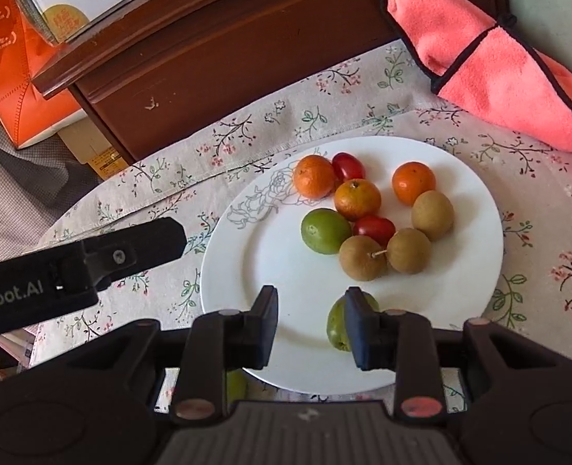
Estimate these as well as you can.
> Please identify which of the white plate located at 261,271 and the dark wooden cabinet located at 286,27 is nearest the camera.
white plate
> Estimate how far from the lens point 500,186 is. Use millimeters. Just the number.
240
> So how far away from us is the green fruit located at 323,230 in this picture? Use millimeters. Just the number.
240
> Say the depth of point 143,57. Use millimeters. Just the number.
315
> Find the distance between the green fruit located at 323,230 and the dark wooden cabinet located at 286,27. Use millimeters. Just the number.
196
